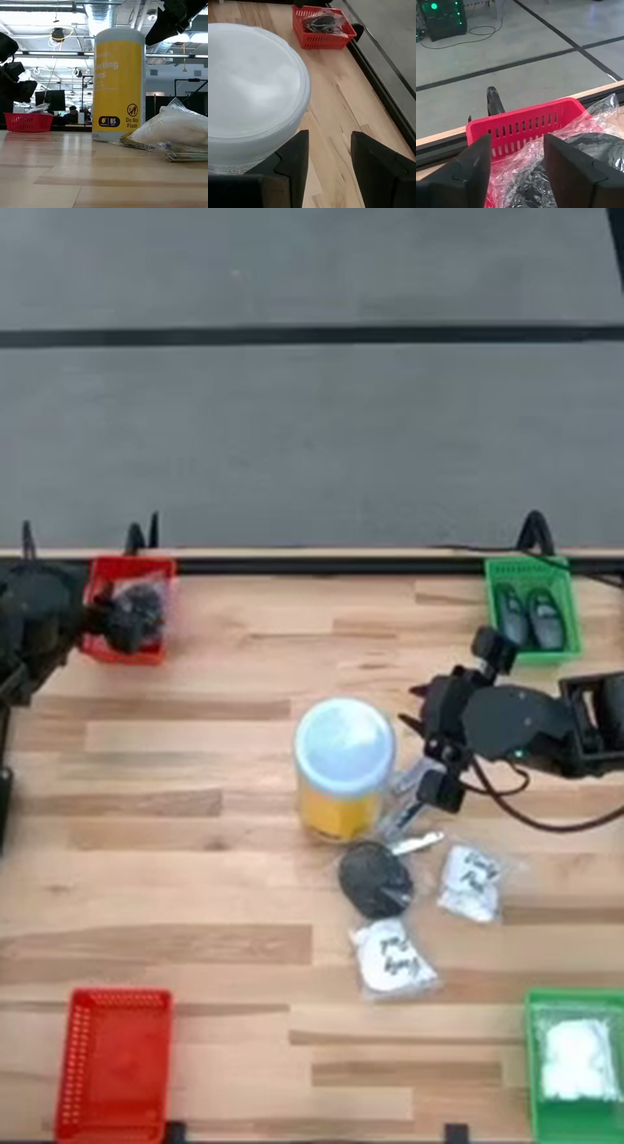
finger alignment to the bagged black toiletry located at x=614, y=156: 6.7 cm right, 2.0 cm down
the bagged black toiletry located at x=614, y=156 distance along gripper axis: 1.6 cm
